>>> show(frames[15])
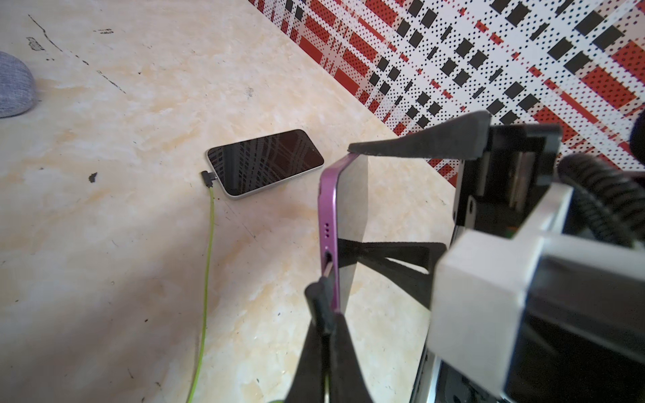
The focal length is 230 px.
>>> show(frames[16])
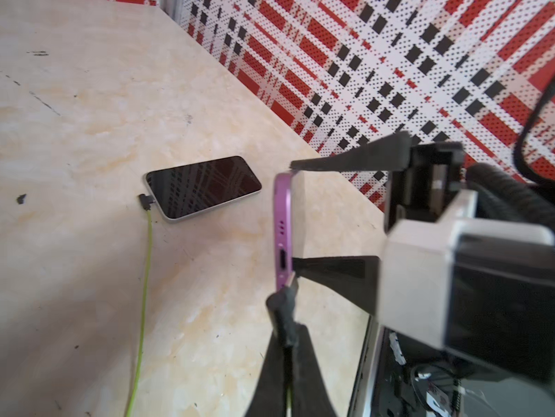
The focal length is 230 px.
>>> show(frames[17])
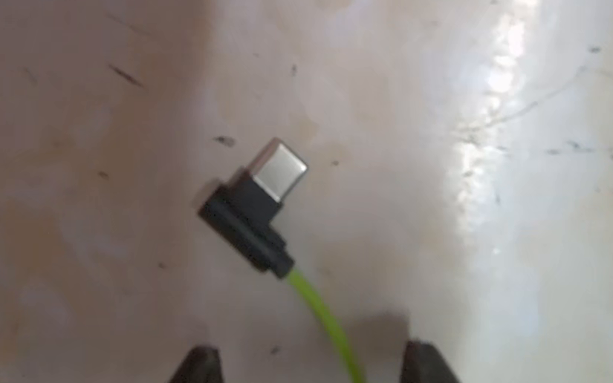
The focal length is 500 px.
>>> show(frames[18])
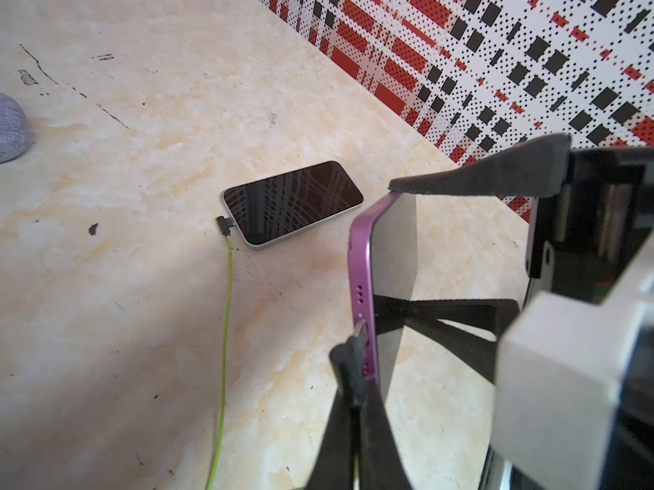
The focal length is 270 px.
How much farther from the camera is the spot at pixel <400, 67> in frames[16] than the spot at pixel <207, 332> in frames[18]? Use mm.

196

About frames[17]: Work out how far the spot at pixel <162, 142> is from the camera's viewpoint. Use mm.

98

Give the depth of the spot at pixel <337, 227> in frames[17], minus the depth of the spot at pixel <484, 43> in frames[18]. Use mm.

-284

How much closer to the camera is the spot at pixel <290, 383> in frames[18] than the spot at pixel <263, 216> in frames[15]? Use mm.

40

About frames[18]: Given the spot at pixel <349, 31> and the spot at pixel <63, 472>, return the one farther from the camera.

spot at pixel <349, 31>

